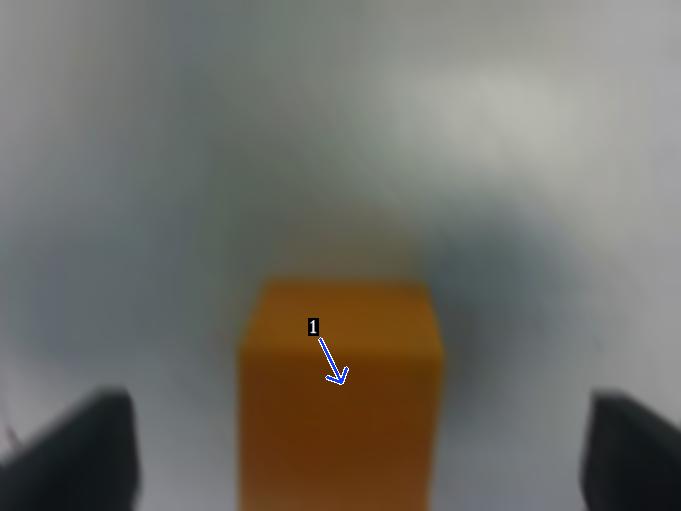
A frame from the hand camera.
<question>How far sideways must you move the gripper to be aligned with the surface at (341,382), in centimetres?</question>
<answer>Left by 0.6 centimeters.</answer>
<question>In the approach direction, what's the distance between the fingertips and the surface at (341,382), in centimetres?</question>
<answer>0.9 centimeters.</answer>
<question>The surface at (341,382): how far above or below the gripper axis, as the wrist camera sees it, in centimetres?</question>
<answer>Up by 0.2 centimeters.</answer>
